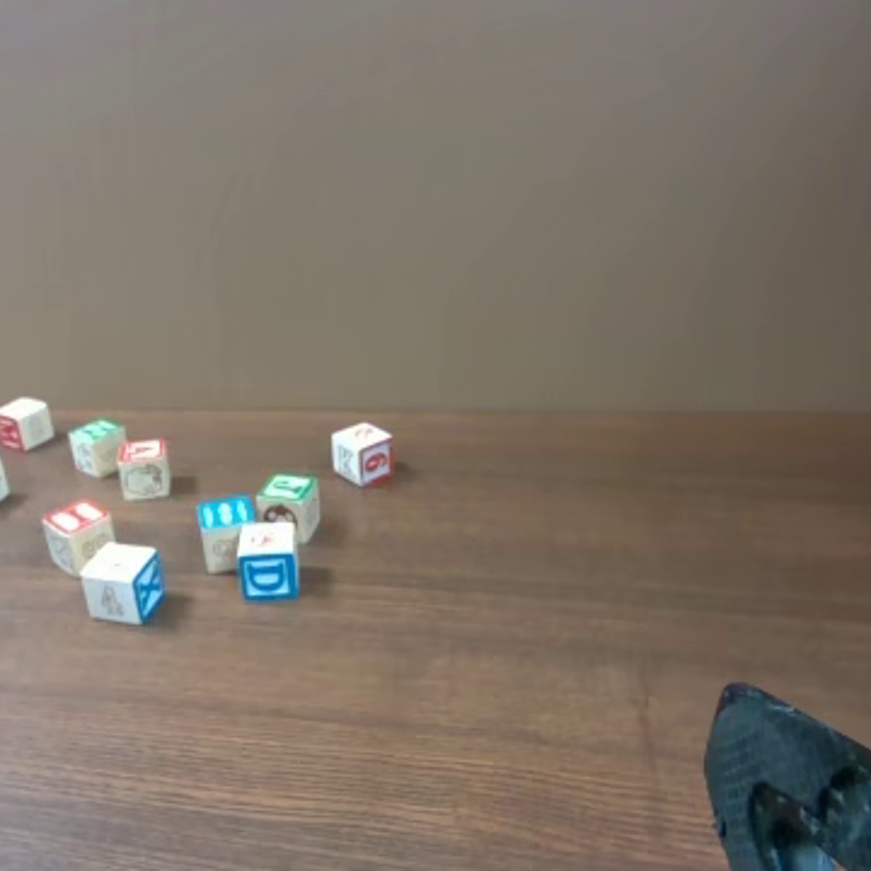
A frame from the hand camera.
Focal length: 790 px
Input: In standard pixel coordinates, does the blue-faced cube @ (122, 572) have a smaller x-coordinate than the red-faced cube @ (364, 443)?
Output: yes
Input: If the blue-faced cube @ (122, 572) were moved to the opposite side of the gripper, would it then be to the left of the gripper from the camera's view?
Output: no
